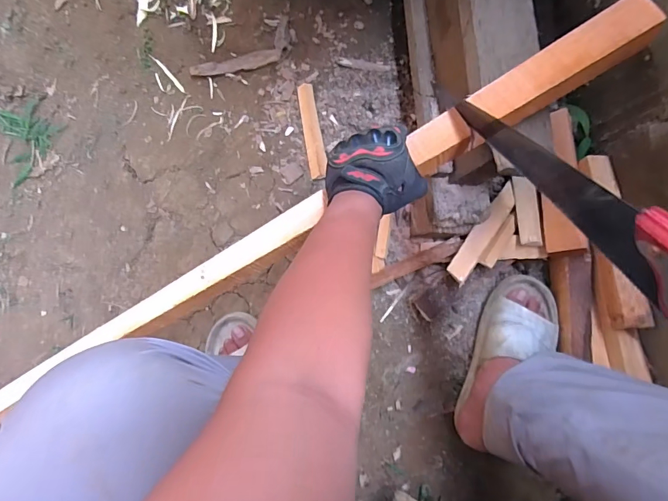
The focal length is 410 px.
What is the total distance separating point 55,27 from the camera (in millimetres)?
806

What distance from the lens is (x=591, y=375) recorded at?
528 millimetres

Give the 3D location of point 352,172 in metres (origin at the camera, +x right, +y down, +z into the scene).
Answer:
(0.019, -0.083, 0.443)

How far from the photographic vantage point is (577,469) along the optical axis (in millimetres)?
468

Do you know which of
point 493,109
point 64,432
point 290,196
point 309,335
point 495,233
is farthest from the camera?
point 290,196

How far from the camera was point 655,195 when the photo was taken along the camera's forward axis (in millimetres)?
598

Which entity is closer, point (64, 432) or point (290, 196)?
point (64, 432)

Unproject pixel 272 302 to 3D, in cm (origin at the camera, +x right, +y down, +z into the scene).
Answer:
(-4.6, 3.9, 30.5)

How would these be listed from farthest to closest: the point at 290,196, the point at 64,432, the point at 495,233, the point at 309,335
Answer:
the point at 290,196 → the point at 495,233 → the point at 309,335 → the point at 64,432

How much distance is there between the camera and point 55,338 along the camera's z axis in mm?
733

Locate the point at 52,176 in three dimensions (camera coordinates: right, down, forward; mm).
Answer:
(-533, -140, 781)

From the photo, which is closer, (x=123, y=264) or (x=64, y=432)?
(x=64, y=432)

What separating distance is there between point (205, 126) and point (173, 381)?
0.642 m

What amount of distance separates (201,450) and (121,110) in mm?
771

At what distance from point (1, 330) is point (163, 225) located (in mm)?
339

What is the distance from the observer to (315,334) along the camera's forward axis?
0.896ft

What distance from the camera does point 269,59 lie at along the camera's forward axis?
0.784 m

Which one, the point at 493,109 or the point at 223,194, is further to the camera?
the point at 223,194

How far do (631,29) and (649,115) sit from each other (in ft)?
0.615

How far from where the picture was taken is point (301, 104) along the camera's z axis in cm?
77.3

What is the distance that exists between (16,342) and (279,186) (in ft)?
1.780

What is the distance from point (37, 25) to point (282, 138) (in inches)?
20.97

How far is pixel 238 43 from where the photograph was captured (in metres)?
0.793
